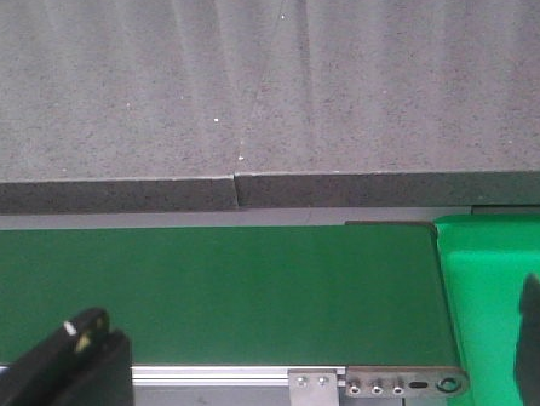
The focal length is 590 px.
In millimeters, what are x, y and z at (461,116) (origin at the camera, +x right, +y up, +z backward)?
(199, 89, -606)

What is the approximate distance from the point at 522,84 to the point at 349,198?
26.2 cm

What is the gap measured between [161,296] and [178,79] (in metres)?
0.354

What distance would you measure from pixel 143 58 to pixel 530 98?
0.490m

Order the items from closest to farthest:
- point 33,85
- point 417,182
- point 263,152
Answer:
1. point 417,182
2. point 263,152
3. point 33,85

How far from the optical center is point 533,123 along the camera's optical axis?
58.2 cm

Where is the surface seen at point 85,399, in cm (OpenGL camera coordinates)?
(-3.0, -3.2, -10.1)

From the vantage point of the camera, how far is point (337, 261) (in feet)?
1.591

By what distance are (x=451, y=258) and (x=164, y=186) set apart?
11.13 inches

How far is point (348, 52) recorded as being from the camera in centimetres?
76.7

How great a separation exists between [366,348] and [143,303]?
0.174 m

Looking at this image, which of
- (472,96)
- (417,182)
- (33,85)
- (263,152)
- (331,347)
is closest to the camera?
(331,347)

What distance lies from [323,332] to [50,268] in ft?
0.778

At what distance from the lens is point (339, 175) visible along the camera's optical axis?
545 millimetres

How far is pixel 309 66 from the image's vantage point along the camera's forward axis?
2.444 ft

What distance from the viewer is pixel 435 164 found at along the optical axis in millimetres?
540

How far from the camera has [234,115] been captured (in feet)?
2.141

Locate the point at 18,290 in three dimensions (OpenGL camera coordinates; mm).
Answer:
(-198, -69, -492)

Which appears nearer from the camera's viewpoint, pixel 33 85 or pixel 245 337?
pixel 245 337

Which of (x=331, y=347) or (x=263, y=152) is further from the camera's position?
(x=263, y=152)

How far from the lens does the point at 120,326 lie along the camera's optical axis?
0.452 metres

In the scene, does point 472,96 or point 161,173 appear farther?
point 472,96

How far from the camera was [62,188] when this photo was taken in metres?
0.579
